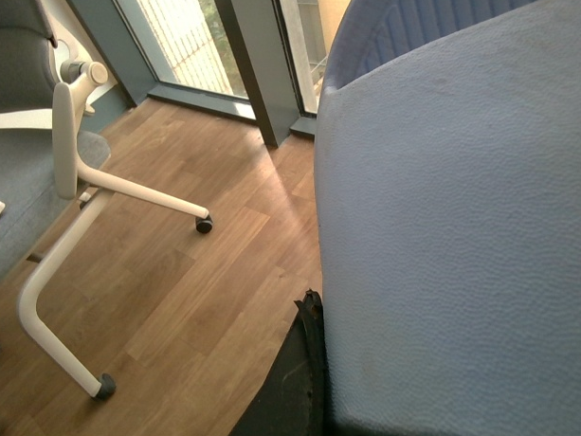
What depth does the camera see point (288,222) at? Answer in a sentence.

Point (288,222) sits about 106.8 centimetres away.

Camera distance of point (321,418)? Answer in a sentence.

Its depth is about 6.2 centimetres.

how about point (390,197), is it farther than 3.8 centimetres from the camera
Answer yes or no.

Yes.

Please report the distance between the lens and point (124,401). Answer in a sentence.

Its depth is about 83.3 centimetres.

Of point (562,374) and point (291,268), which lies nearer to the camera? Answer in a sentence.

That would be point (562,374).

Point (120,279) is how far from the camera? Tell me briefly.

Close to 105.5 centimetres.

